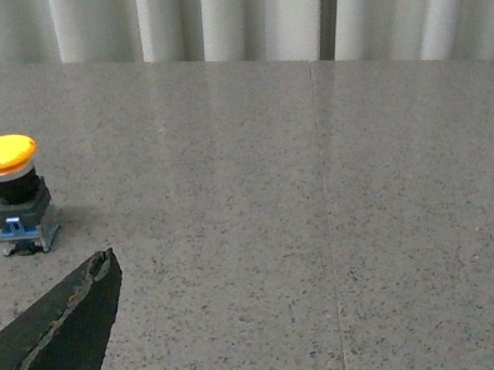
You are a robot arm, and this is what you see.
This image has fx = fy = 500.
Moving straight along its axis, the tool tip reaches the level of the yellow button seen at (3, 154) after 19 cm.
Aligning the TCP with the yellow button seen at (3, 154) requires a shift to the left.
